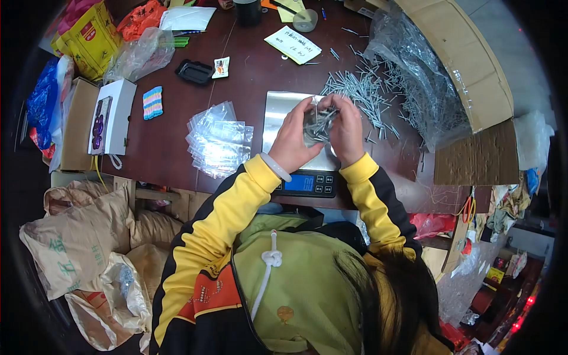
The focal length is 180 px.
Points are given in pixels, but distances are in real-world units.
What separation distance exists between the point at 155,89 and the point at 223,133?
0.853 ft

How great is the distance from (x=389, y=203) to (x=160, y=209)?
1.031m

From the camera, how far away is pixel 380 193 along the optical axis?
283 millimetres

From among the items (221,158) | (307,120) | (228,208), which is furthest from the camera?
(221,158)

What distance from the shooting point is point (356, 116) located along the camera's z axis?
0.846 ft

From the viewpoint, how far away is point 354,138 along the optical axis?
0.836 ft

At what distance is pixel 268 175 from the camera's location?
0.283 meters

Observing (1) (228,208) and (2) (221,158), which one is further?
(2) (221,158)

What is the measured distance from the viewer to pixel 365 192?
0.288 m

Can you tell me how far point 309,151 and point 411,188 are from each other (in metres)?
0.342

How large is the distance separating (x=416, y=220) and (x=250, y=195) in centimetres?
80.6

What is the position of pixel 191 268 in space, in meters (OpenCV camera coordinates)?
(-0.143, 0.142, 0.227)

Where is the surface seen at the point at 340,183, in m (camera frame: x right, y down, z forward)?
(0.127, 0.015, 0.396)

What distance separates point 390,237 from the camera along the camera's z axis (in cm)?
28.1

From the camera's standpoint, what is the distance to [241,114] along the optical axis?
0.390 m

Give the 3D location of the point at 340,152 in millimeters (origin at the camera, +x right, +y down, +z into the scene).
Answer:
(93, -39, 288)

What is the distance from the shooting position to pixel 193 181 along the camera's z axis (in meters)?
0.390

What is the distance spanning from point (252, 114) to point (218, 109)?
0.279 ft

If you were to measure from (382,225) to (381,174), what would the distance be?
3.59 inches

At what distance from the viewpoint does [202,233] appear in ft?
0.883

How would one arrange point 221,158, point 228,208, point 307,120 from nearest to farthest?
point 228,208 < point 307,120 < point 221,158

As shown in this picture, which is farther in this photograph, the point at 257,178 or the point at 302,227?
the point at 302,227
